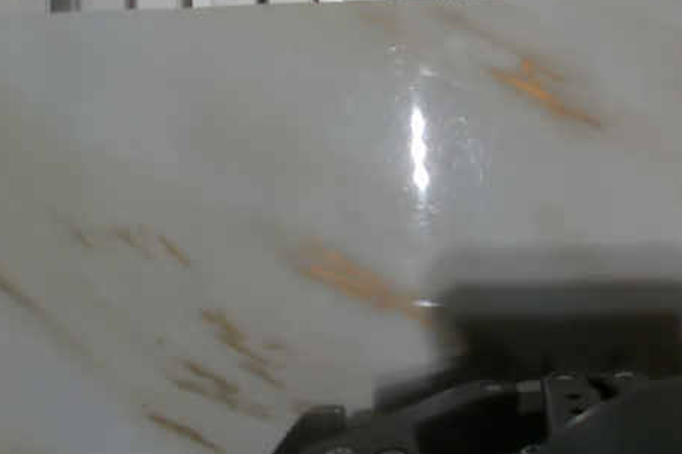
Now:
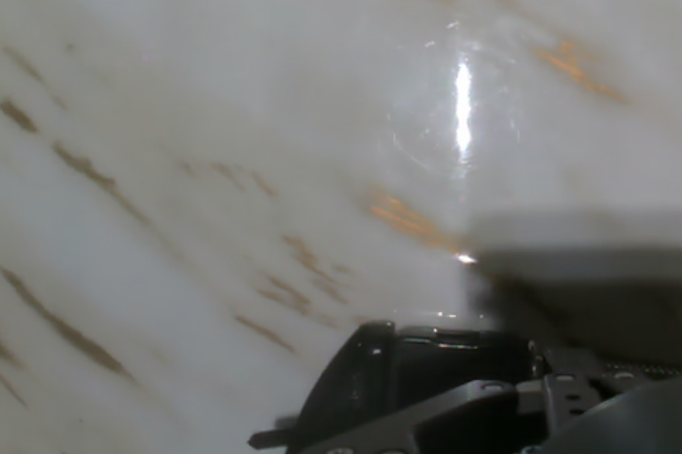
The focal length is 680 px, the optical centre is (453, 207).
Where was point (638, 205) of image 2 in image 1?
[626, 246]
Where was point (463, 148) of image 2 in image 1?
[416, 191]
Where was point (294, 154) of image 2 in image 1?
[212, 211]
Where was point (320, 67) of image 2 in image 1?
[239, 105]
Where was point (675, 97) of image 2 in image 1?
[657, 117]
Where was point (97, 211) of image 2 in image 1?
out of view
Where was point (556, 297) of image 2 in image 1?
[537, 363]
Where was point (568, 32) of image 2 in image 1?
[528, 50]
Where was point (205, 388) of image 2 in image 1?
out of view
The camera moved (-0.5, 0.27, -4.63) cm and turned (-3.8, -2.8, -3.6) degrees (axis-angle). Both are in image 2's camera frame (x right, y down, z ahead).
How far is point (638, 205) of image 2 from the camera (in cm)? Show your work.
In image 1: (626, 246)
Lens distortion: small
Corrected for the turn = (626, 246) rotated by (3.8, 2.8, 3.6) degrees = (660, 213)
Shift in x = 660 - 638 = 22 px
Pixels from centre = 660 - 453 = 207 px
Depth = (focal length * move right - pixels from centre * move ahead) / shift = (680 * (-0.5) - 207 * (-4.63)) / 22 = (-340 - (-958.41)) / 22 = 618.41 / 22 = 28.1 cm
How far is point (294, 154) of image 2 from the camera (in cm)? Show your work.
In image 1: (212, 211)
Lens distortion: small
Corrected for the turn = (212, 211) rotated by (3.8, 2.8, 3.6) degrees = (250, 152)
Shift in x = 250 - 294 = -44 px
Pixels from centre = 250 - 453 = -203 px
Depth = (focal length * move right - pixels from centre * move ahead) / shift = (680 * (-0.5) - (-203) * (-4.63)) / (-44) = (-340 - 939.89) / (-44) = -1279.89 / (-44) = 29.1 cm
